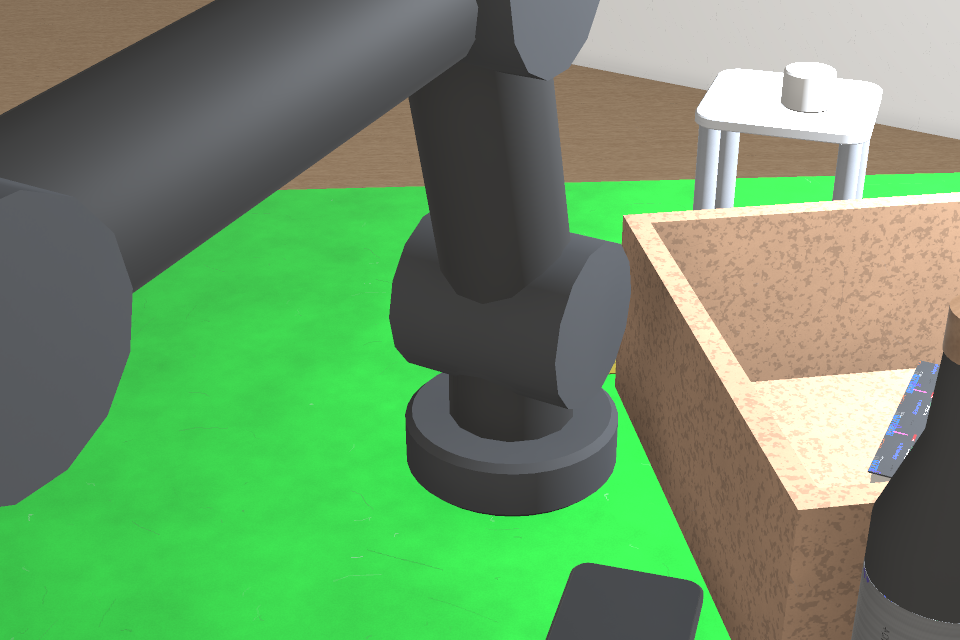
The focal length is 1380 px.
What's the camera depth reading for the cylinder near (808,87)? About 95.5 centimetres.
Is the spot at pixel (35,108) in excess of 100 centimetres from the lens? No.
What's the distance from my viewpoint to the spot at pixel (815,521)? Maybe 57.2 centimetres.
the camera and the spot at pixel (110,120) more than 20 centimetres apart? Yes.
